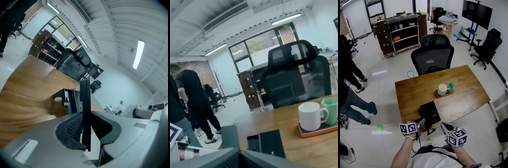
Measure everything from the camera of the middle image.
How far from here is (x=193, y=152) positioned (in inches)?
6.14

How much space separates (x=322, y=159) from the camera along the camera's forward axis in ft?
0.73

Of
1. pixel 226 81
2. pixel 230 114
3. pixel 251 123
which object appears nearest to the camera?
pixel 251 123

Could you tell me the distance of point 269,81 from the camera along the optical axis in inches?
28.48

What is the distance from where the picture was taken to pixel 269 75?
2.381 feet

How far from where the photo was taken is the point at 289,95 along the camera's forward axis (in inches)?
27.69

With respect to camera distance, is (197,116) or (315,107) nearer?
(315,107)

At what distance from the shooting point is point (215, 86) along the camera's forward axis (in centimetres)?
469.5

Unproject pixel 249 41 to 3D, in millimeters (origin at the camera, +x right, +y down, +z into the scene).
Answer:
(-156, -1876, 4308)

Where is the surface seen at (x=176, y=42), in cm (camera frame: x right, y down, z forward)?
(-242.4, -144.9, 261.0)

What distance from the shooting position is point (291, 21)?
380.0cm

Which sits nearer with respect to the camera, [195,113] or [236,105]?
[195,113]

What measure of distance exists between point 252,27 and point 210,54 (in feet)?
7.47

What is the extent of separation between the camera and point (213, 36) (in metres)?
3.04

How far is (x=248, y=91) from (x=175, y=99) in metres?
1.42

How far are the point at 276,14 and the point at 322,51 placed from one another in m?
2.30

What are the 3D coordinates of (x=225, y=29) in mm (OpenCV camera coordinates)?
(-854, -1728, 2937)

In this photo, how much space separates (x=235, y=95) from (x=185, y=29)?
3424 mm

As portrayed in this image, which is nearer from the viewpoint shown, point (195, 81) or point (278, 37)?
point (195, 81)

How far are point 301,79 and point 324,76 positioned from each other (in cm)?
16.7

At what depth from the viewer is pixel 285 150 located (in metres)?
0.31

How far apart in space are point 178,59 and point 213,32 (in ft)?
6.12

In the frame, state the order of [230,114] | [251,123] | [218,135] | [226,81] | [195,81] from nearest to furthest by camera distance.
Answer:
1. [251,123]
2. [195,81]
3. [218,135]
4. [230,114]
5. [226,81]
